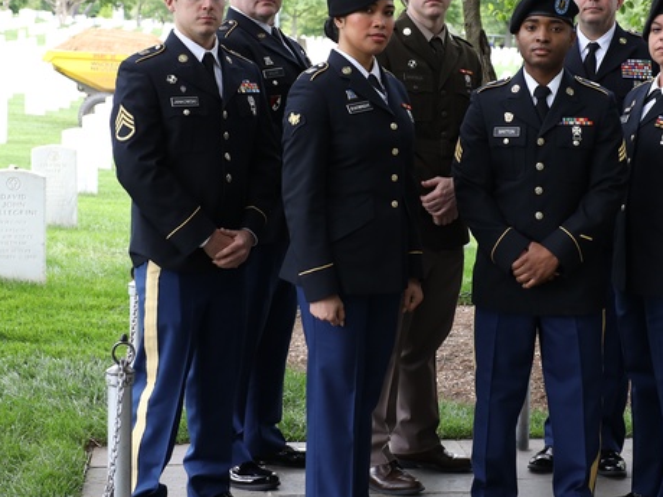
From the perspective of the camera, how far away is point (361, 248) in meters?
4.60

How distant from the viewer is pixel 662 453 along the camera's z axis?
524 cm

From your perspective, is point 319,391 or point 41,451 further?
point 41,451

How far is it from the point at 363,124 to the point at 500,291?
0.86 metres

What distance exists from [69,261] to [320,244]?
6252 mm

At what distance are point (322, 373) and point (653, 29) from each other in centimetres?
189

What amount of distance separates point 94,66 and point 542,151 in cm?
1939

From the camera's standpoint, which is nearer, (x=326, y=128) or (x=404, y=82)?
(x=326, y=128)

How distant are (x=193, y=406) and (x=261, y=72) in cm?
140

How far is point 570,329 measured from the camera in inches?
190

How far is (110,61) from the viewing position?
23.2 meters

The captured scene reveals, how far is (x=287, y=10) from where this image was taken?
38.9m

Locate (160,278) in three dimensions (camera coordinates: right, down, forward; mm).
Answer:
(-631, 110, 4856)

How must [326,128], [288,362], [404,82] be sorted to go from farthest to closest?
[288,362] → [404,82] → [326,128]

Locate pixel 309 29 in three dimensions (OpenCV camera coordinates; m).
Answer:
(-0.74, -7.21, 42.06)

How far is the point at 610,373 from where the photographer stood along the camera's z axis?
568 centimetres

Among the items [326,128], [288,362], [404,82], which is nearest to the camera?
[326,128]

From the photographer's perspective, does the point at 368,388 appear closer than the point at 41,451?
Yes

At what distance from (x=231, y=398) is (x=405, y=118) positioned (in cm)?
130

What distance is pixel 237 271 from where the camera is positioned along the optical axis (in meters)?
5.03

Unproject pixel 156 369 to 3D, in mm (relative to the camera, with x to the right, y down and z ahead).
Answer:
(-642, 445, 4843)

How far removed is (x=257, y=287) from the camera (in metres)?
5.47

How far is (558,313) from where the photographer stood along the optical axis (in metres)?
4.80
